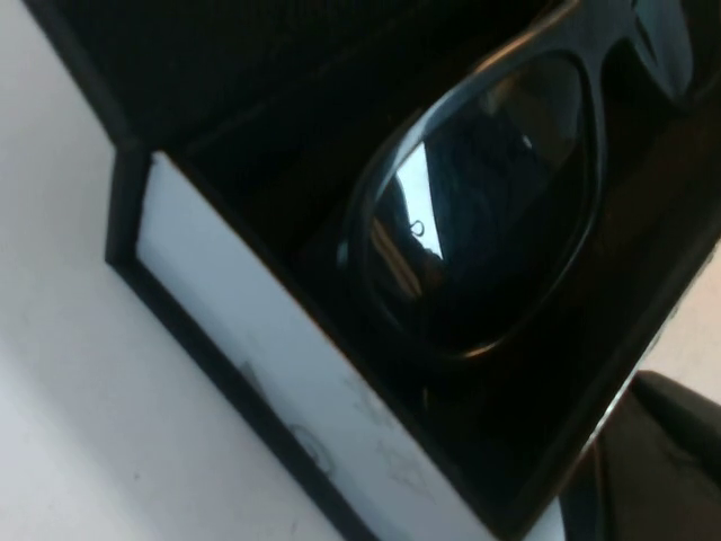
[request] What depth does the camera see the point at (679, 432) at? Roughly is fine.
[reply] 4 inches
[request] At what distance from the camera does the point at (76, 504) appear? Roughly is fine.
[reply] 5 inches
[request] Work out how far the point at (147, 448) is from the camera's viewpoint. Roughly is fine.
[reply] 5 inches
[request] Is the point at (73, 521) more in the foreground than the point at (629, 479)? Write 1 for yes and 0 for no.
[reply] 0
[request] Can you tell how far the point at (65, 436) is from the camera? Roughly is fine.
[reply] 5 inches
